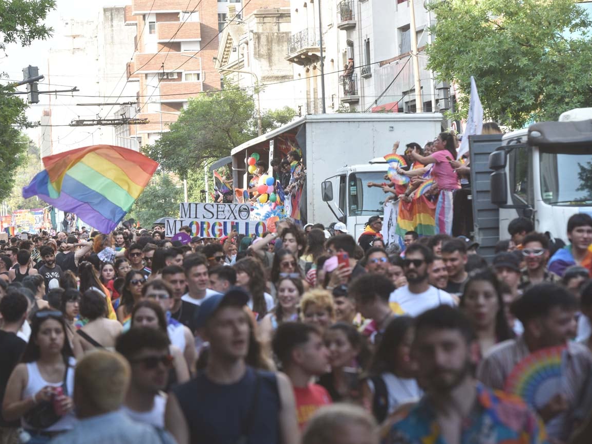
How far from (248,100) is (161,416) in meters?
52.5

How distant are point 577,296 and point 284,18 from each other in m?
68.8

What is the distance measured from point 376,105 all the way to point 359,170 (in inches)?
1085

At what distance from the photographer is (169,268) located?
9.01 metres

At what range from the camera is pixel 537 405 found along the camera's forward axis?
446cm

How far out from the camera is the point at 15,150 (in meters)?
39.1

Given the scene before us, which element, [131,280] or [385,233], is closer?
[131,280]

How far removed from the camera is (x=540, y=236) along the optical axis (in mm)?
8771

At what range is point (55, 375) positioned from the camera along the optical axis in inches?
270

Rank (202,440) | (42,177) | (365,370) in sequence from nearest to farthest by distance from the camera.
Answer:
1. (202,440)
2. (365,370)
3. (42,177)

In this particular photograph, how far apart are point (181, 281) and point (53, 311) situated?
1989mm

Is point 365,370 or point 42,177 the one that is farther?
point 42,177

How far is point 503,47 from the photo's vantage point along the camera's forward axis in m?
26.7

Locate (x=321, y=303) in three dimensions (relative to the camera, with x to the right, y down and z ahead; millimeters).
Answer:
(153, 485, 6697)

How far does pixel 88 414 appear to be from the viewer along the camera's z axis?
4308 millimetres

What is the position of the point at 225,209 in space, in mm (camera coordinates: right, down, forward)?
(-1193, -207, 19004)

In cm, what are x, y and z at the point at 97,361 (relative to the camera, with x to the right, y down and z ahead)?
(-78, 55, 442)

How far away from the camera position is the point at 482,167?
13877 millimetres

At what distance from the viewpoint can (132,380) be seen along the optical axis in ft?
16.4

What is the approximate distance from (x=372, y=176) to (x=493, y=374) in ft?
51.5

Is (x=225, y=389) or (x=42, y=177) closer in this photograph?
(x=225, y=389)

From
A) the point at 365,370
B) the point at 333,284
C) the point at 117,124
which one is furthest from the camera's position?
the point at 117,124

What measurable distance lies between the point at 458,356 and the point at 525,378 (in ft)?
2.36
